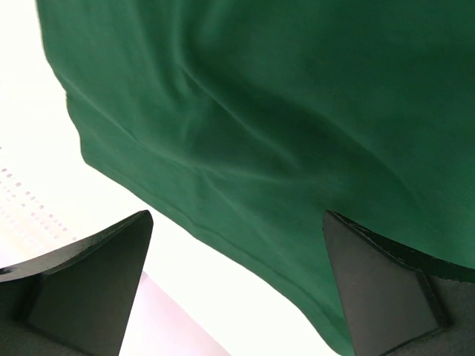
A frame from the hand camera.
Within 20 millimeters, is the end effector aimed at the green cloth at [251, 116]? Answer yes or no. no
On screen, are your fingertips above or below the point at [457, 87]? below
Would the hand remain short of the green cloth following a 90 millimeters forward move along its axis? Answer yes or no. no
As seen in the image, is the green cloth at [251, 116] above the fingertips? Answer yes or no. yes
